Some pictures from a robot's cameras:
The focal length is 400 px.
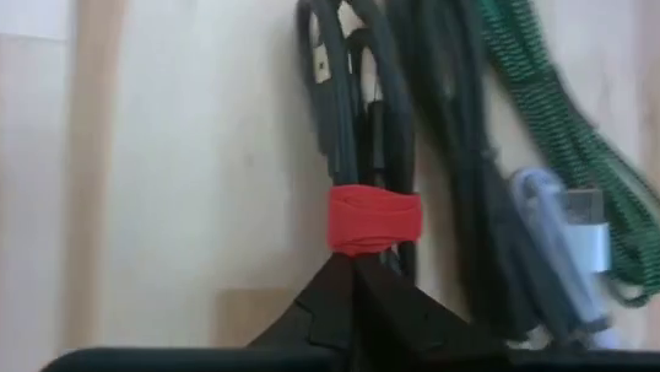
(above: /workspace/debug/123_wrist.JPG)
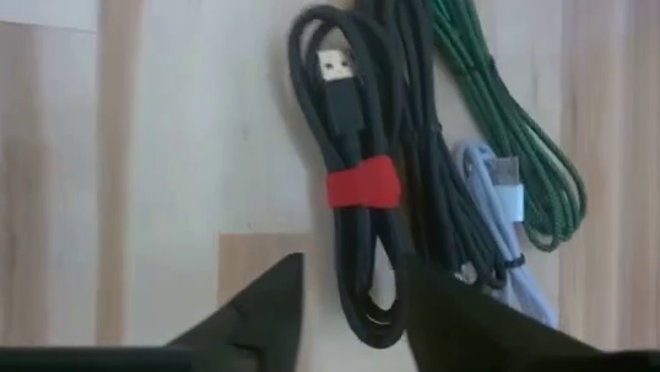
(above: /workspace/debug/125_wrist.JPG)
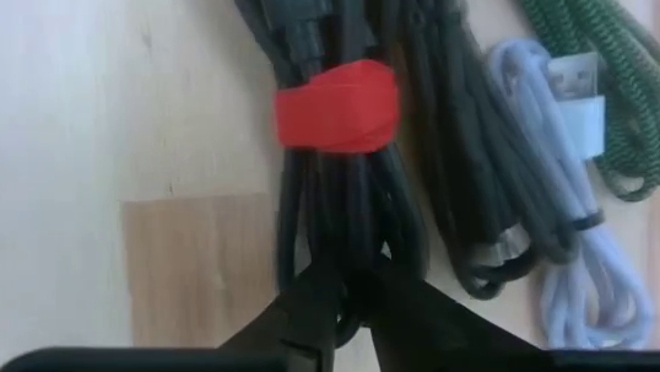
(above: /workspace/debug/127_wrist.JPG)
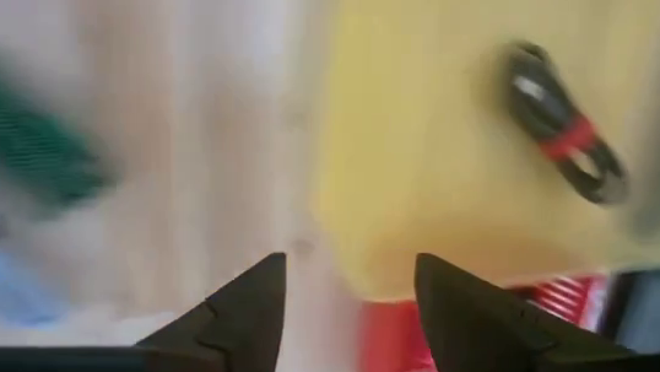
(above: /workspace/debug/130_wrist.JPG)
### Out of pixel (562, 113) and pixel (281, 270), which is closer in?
Pixel (281, 270).

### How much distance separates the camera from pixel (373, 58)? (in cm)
21.1 cm.

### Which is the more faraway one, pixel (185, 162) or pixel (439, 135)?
Pixel (439, 135).

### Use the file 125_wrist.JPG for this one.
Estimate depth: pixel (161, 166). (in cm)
14.8 cm.

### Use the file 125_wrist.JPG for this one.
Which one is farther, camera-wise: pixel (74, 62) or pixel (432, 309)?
Pixel (74, 62).

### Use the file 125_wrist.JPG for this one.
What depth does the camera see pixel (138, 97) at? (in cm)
14.6 cm.

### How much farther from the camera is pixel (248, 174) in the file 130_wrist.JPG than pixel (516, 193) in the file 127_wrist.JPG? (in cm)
9.9 cm.

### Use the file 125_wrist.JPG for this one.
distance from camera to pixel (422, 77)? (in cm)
16.9 cm.

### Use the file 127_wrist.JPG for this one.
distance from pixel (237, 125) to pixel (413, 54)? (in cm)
4.9 cm.

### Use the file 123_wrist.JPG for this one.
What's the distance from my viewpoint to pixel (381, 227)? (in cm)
10.4 cm.

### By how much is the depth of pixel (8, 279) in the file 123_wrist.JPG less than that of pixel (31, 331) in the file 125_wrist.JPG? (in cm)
2.7 cm.

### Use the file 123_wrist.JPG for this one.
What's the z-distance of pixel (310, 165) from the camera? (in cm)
13.2 cm.

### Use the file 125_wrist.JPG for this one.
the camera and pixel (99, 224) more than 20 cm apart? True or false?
False.

